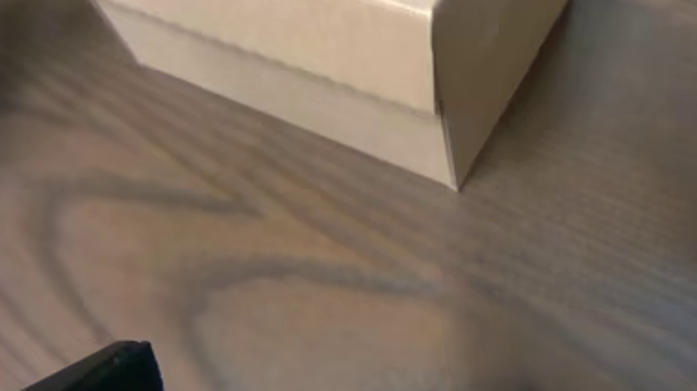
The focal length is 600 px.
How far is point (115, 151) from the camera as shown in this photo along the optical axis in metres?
0.305

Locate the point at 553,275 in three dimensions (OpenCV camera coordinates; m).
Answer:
(0.077, 0.030, 0.220)

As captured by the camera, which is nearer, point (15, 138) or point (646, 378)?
point (646, 378)

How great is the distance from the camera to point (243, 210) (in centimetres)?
26.9

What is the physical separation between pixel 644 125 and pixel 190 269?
20.1cm

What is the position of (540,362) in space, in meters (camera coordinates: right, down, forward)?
(0.067, 0.058, 0.206)

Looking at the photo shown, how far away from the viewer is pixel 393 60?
0.183 m

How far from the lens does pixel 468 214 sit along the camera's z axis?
0.242m

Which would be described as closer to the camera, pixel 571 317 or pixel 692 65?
pixel 571 317

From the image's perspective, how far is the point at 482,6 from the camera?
7.48 inches

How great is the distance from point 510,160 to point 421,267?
0.061 meters

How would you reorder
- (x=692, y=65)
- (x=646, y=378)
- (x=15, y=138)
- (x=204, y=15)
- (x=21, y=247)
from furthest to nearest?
(x=15, y=138)
(x=21, y=247)
(x=692, y=65)
(x=204, y=15)
(x=646, y=378)

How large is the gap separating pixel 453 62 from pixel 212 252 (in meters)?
0.133

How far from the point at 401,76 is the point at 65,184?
18.9 cm

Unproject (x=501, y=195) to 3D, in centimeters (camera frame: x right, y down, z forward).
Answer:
(6.3, 0.0, 24.2)

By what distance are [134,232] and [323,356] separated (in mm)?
106

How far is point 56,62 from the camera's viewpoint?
1.149 ft

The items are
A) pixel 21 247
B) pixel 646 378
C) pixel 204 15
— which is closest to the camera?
pixel 646 378

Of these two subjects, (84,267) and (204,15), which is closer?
(204,15)

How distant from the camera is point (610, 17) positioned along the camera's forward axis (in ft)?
0.911

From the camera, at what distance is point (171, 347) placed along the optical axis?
0.244 metres

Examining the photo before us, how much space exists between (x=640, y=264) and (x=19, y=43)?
0.351 metres

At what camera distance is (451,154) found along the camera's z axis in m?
0.225
